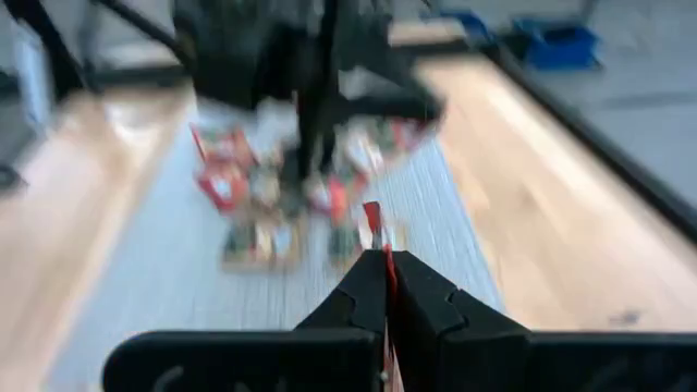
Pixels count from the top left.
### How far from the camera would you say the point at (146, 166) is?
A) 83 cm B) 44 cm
B) 44 cm

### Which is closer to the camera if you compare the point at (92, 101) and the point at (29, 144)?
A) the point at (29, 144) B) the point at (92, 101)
A) the point at (29, 144)

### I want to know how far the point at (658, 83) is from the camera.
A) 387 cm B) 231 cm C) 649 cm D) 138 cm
B) 231 cm

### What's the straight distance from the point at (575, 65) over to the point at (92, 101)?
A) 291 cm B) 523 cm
A) 291 cm

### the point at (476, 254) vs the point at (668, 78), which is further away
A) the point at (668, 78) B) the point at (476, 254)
A) the point at (668, 78)

